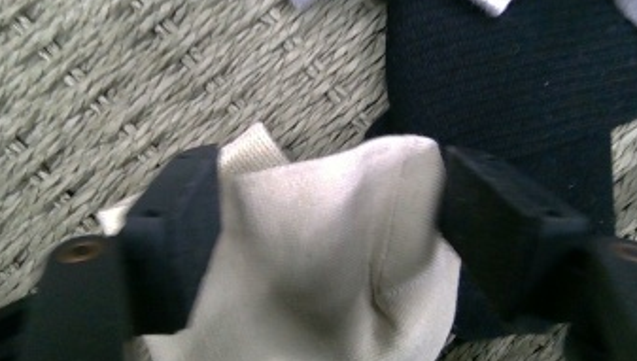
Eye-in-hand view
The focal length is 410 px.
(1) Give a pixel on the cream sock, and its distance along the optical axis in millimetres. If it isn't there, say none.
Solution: (322, 290), 96 mm
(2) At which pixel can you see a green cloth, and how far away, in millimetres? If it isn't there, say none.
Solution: none
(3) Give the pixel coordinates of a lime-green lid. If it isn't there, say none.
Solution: none
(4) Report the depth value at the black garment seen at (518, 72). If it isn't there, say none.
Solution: The camera sees the black garment seen at (518, 72) at a depth of 113 mm.
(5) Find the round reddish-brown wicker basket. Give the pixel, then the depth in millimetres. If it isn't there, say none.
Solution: none
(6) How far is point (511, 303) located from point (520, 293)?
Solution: The real-world distance between point (511, 303) and point (520, 293) is approximately 3 mm.
